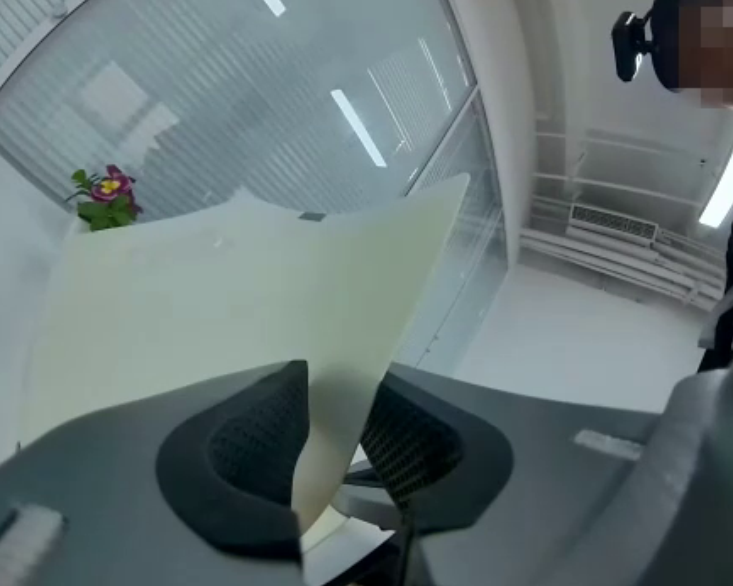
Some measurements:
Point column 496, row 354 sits 2.16 m from the camera.
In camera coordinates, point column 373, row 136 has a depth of 0.74 m.
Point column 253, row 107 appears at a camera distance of 0.46 m.
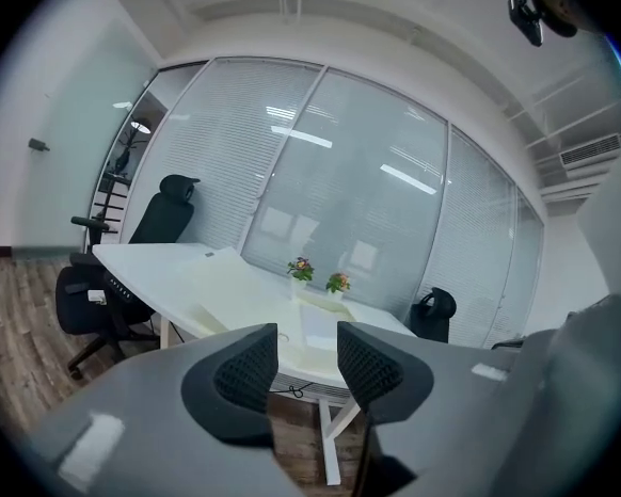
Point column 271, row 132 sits 0.83 m from the camera.
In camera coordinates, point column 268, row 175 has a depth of 0.84 m.
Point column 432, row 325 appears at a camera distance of 0.69 m.
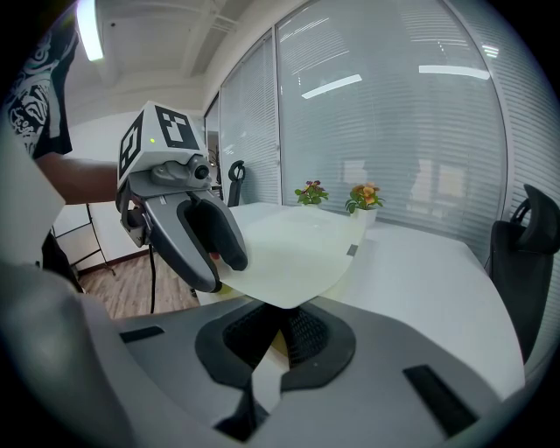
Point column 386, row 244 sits 0.29 m from the camera.
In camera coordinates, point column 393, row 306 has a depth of 0.13 m.
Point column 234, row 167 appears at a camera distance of 0.93 m.
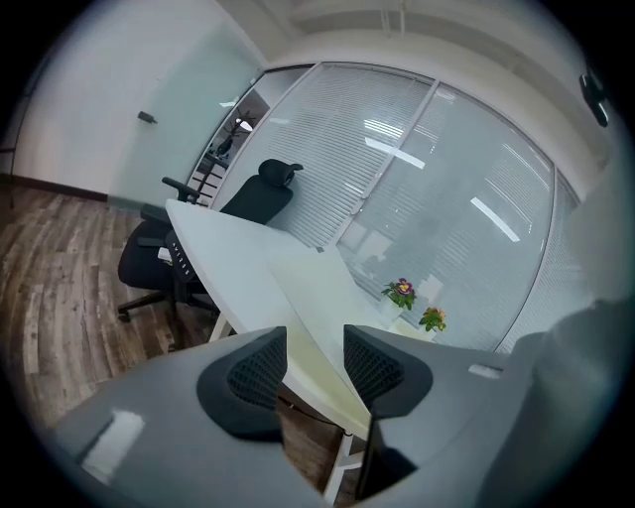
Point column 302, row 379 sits 0.13 m from the camera.
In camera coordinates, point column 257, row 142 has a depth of 0.98 m.
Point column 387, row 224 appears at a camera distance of 0.66 m.
